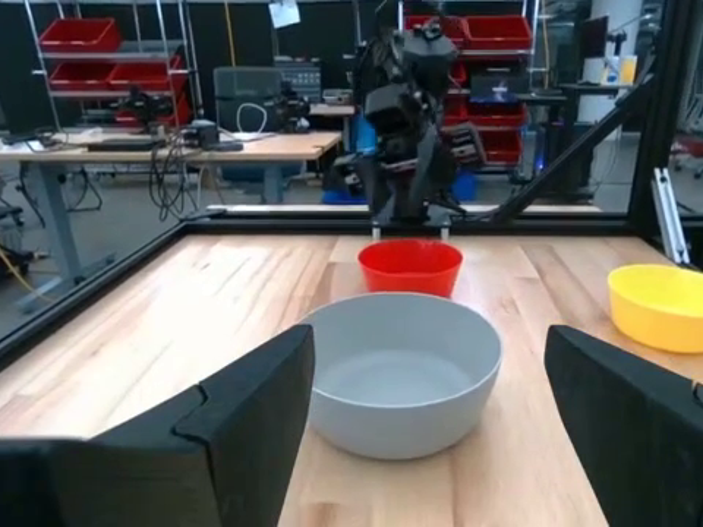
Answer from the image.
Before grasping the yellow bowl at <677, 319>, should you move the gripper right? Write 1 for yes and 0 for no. 1
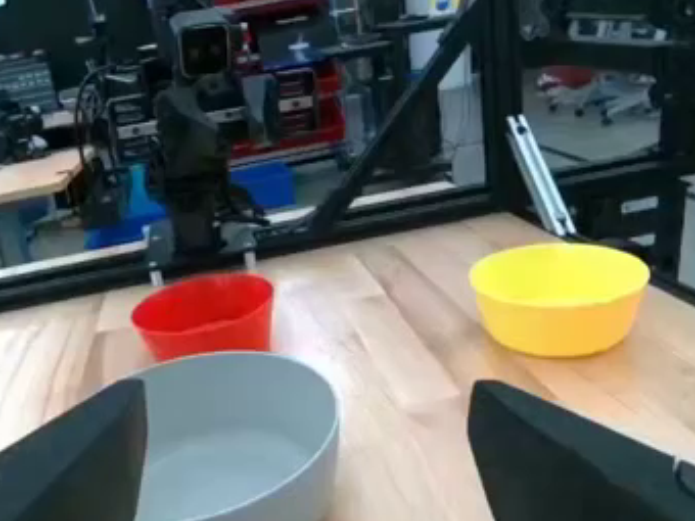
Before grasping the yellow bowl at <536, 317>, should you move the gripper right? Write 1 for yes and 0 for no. 1
